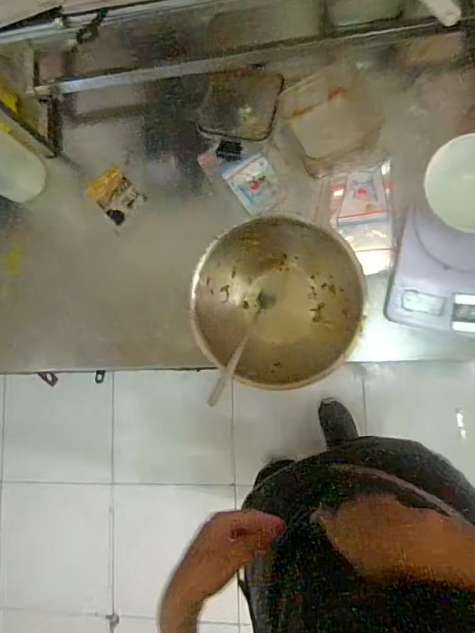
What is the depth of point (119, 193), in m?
0.646
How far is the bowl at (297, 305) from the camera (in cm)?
54.6
